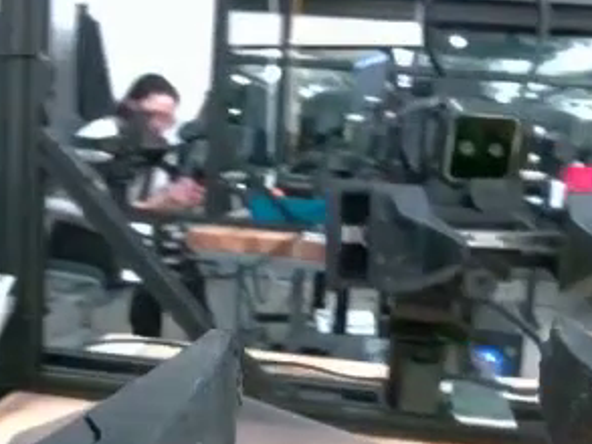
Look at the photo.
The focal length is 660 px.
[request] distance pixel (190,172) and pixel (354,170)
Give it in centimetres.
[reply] 58.9
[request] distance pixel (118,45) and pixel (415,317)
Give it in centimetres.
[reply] 386.2
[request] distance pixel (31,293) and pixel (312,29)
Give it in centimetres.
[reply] 402.8
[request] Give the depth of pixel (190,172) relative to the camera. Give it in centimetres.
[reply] 200.8
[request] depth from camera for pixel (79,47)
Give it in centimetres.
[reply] 404.4
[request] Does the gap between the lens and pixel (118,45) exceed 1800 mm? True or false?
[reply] true
